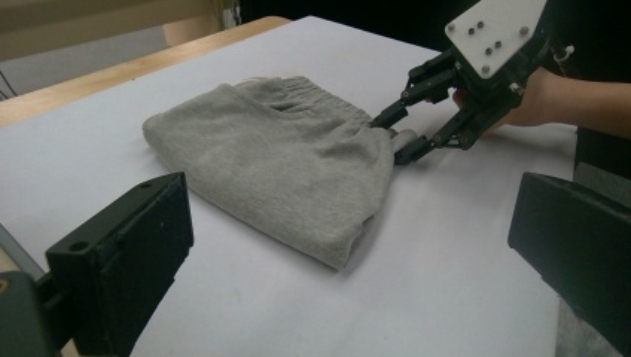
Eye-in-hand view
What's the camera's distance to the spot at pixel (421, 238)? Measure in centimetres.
25.6
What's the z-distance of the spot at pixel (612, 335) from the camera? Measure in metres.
0.067
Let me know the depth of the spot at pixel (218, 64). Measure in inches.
18.4
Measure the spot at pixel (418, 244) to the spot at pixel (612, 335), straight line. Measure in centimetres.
18.7
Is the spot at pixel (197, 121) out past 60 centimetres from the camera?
no
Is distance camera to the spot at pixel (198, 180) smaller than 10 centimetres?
no
